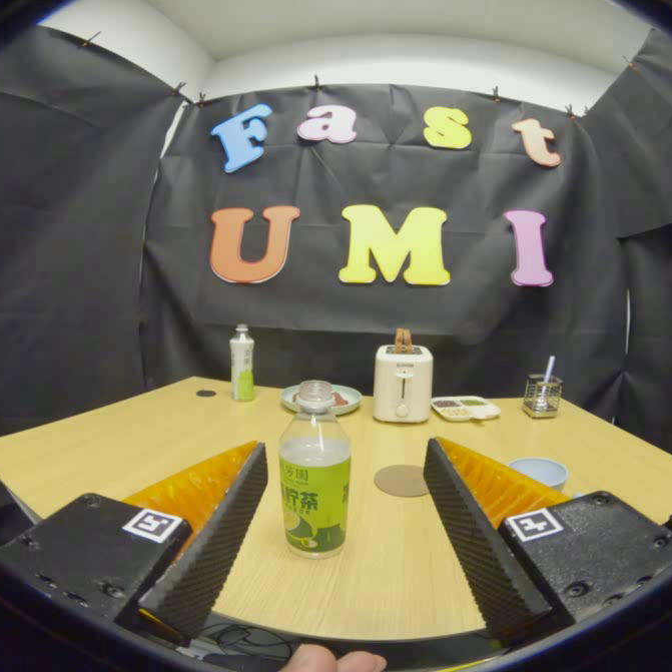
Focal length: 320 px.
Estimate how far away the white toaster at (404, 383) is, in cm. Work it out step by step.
Actual size ≈ 12.1 cm
Endpoints: (373, 383), (430, 384)
Size in pixels = √((430 − 373)² + (384 − 383)²) = 57 px
Depth = focal length × actual size ÷ size in pixels = 320 × 12.1 ÷ 57 = 67.9 cm
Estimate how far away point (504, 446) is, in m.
0.493
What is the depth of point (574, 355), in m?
0.933
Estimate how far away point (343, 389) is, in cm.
84.9
